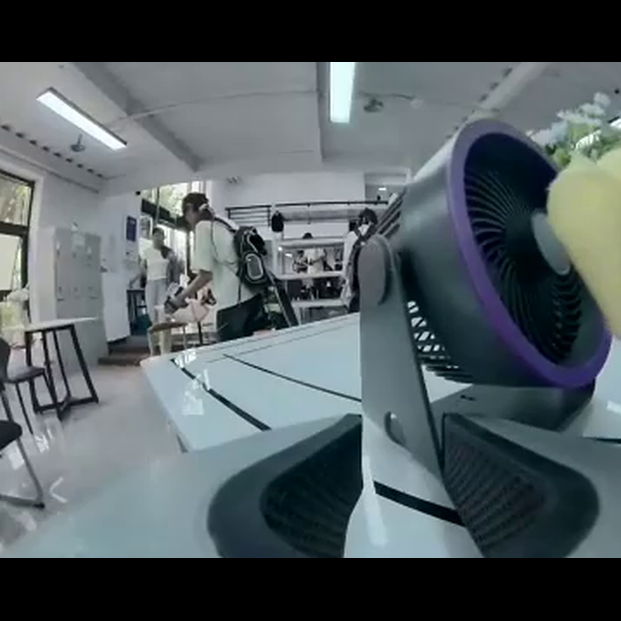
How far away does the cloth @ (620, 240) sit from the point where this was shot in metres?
0.04 m

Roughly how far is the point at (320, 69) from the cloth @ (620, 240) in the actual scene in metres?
2.84 m

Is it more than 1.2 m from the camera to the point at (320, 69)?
yes

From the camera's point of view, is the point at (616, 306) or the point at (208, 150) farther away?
the point at (208, 150)

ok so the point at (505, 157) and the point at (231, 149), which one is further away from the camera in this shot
the point at (231, 149)

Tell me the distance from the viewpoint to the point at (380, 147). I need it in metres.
3.41 m

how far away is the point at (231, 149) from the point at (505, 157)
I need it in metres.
4.28 m

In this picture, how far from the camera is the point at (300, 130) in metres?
3.04 m

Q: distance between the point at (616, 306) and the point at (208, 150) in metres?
4.48 m

